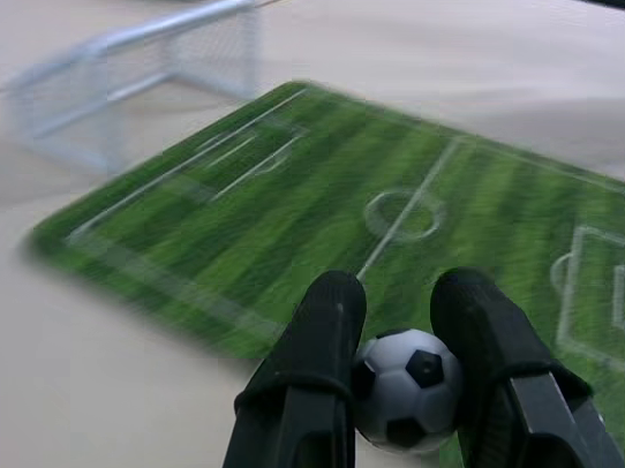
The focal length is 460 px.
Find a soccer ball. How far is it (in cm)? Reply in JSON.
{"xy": [405, 389], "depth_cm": 7.5}
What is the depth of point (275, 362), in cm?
6.6
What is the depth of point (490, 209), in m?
0.212
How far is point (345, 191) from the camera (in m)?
0.211
